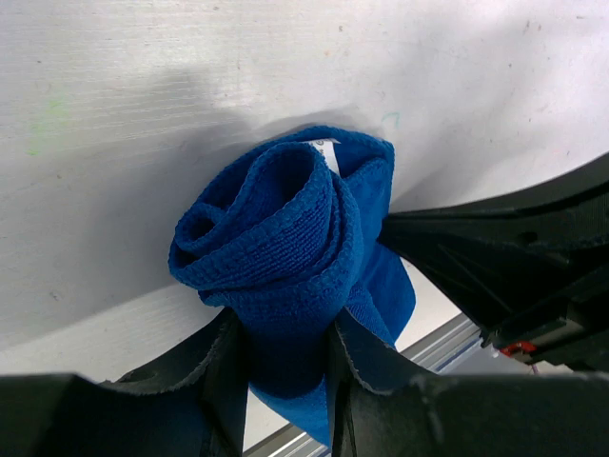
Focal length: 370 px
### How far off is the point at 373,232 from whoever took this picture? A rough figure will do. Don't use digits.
nineteen centimetres

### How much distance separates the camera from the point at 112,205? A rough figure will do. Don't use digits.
twelve centimetres

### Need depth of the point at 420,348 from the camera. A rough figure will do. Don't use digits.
thirty-six centimetres

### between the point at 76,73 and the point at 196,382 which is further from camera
the point at 76,73

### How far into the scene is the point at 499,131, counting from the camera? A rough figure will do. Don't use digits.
twenty-five centimetres

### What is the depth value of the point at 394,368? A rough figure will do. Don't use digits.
seven centimetres

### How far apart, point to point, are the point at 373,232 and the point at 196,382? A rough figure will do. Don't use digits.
fourteen centimetres

